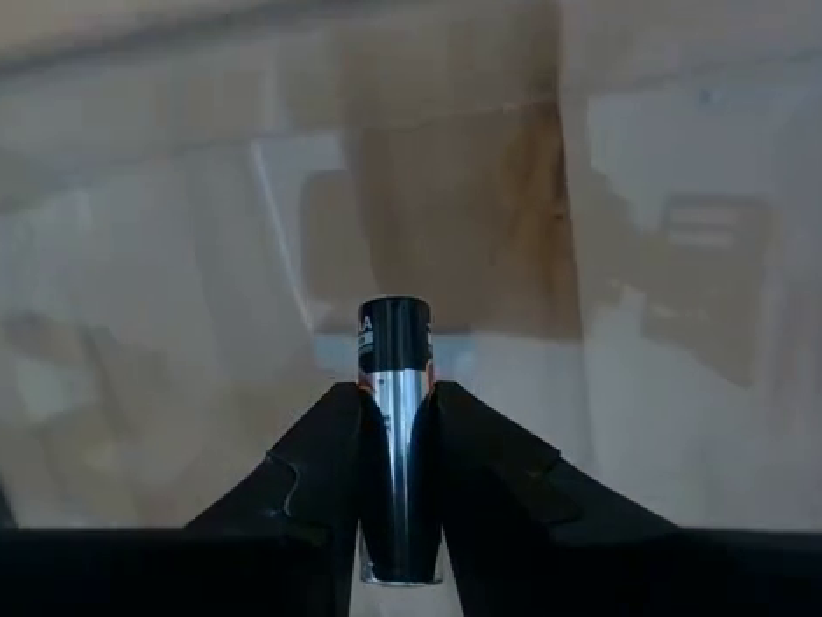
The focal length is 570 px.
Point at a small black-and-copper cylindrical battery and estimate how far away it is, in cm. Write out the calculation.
Position in the image: (398, 514)
Endpoints: (393, 297), (402, 584)
Span in the image = sqrt((402 - 393)^2 + (584 - 297)^2) = 287 px
Actual span ≈ 4.4 cm
Depth = focal length * actual span / span in the image = 570 * 4.4 / 287 = 8.7 cm
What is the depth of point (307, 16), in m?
0.12
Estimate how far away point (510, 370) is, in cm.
13.6
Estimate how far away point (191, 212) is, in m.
0.15
